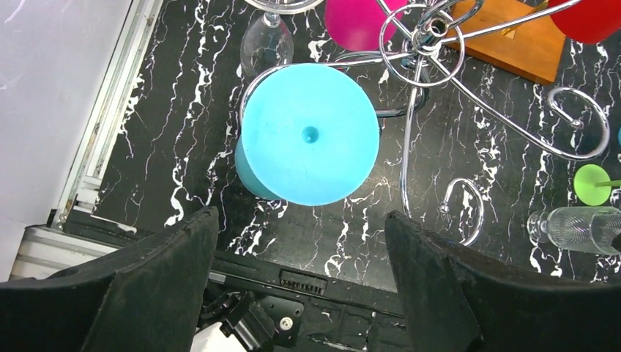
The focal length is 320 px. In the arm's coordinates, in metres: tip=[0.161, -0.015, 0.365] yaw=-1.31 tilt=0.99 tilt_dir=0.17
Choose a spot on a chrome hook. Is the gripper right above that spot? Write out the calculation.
Chrome hook: pixel (443, 209)
Spot straight below the gripper: (273, 214)
Gap right in the image ≈ 0.281 m
Gap up in the image ≈ 0.008 m
Image right, in the arm's axes = (cos(yaw), sin(yaw)) = (cos(-1.31), sin(-1.31)) = (0.258, -0.966)
Image up, in the arm's axes = (-sin(yaw), cos(yaw)) = (0.966, 0.258)
Move = gap right × image right + gap up × image up = 0.281 × (0.258, -0.966) + 0.008 × (0.966, 0.258) = (0.080, -0.269) m
Goal = tip + move = (0.161, -0.015) + (0.080, -0.269) = (0.241, -0.284) m
Length of the move = √(0.080² + (-0.269)²) = 0.281 m
Lined up (within 0.02 m)? 0.281 ≥ 0.02, so no
